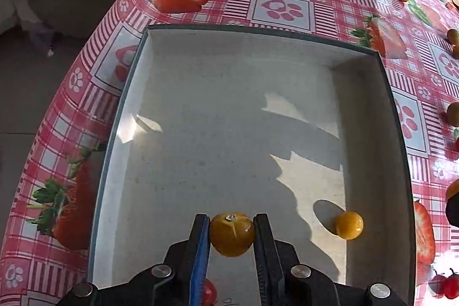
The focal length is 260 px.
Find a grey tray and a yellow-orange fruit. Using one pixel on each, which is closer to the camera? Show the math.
Grey tray: pixel (393, 120), depth ~ 17.6 cm
Yellow-orange fruit: pixel (232, 235), depth ~ 11.0 cm
Depths: 11.0 < 17.6
Closer to the camera: yellow-orange fruit
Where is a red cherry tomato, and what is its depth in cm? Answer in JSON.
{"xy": [209, 295], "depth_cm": 14.3}
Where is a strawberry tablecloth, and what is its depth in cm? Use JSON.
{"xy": [280, 6], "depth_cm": 26.6}
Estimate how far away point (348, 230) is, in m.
0.158
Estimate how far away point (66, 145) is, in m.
0.167
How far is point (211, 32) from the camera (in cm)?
20.0
